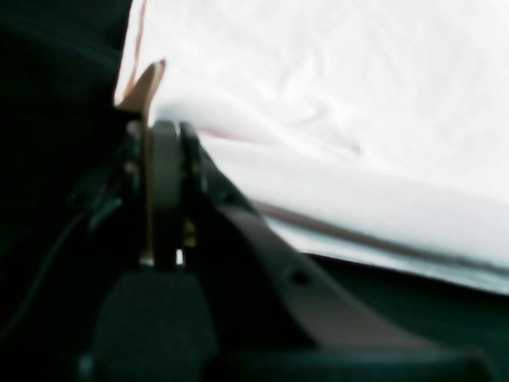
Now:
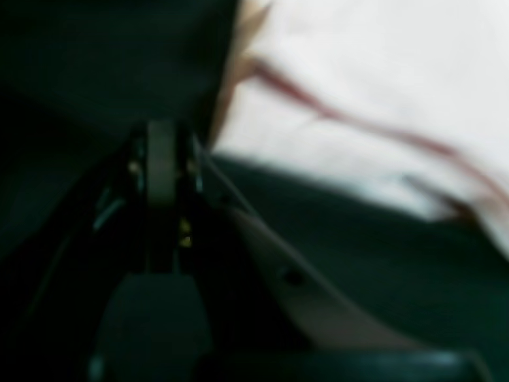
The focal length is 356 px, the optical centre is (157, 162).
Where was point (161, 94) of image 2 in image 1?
[65, 9]
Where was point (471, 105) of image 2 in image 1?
[354, 16]
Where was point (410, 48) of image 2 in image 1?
out of view
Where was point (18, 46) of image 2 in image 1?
out of view
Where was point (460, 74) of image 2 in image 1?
out of view
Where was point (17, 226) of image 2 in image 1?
out of view
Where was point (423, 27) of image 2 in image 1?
out of view
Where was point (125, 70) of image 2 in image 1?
out of view
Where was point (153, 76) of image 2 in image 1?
out of view
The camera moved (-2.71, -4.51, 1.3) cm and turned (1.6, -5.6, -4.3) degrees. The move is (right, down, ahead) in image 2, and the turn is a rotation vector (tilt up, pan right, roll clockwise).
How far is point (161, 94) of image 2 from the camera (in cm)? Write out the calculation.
In image 1: (65, 9)
Lens distortion: small
Corrected for the turn = (65, 9) rotated by (-1.6, 5.6, 4.3) degrees = (113, 18)
Parallax in y = 18 - 94 = -76 px
Pixels from centre = 18 - 162 = -144 px
Depth = (focal length × move down - pixels from centre × move ahead) / parallax = (356 × (-4.51) - (-144) × 1.3) / (-76) = (-1605.56 - (-187.2)) / (-76) = -1418.36 / (-76) = 18.7 cm
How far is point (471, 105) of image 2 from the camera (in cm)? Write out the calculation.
In image 1: (354, 16)
Lens distortion: small
Corrected for the turn = (354, 16) rotated by (-1.6, 5.6, 4.3) degrees = (411, 36)
Parallax in y = 36 - 105 = -69 px
Pixels from centre = 36 - 162 = -126 px
Depth = (focal length × move down - pixels from centre × move ahead) / parallax = (356 × (-4.51) - (-126) × 1.3) / (-69) = (-1605.56 - (-163.8)) / (-69) = -1441.76 / (-69) = 20.9 cm
